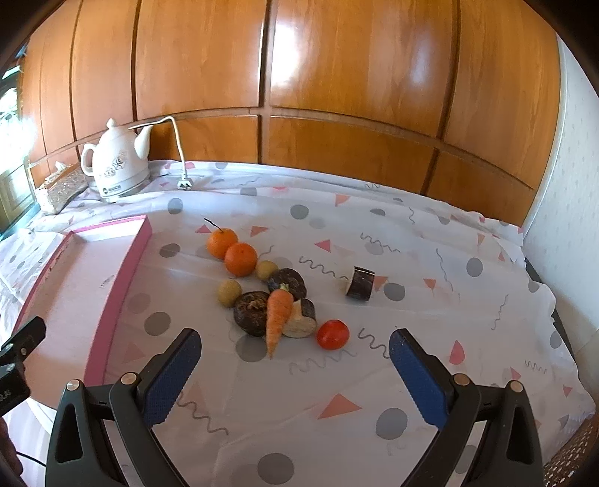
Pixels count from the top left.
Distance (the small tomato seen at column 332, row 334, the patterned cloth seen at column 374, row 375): 58 mm
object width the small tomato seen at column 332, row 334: 31 mm
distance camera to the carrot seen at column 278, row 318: 195 mm
